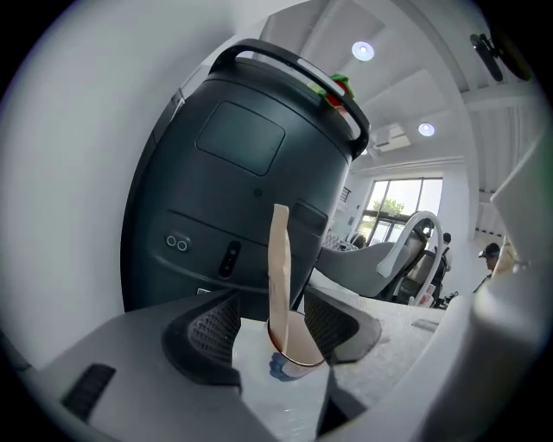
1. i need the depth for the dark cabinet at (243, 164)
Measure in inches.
Around 9.6 inches.
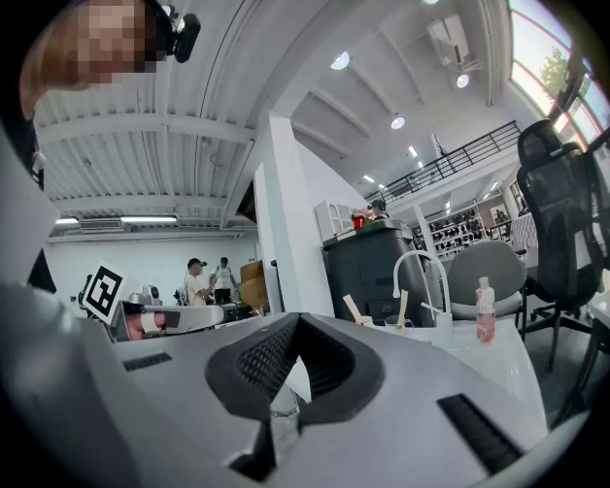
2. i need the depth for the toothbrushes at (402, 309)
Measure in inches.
Around 19.4 inches.
